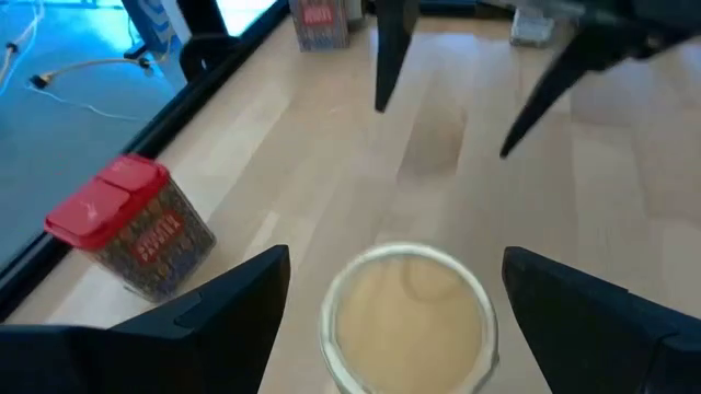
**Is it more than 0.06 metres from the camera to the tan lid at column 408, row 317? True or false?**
True

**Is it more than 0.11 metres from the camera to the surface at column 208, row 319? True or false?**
False

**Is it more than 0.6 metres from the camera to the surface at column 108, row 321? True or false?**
False

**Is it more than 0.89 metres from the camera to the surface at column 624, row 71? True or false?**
False

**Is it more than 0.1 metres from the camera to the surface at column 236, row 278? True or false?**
False

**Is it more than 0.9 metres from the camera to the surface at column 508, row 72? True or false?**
False

